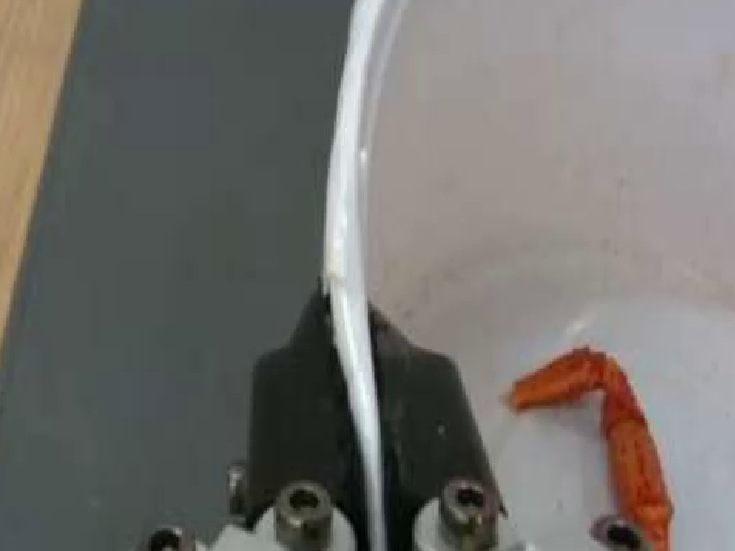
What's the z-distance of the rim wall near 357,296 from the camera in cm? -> 11.9 cm
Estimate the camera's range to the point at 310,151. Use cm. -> 25.1 cm
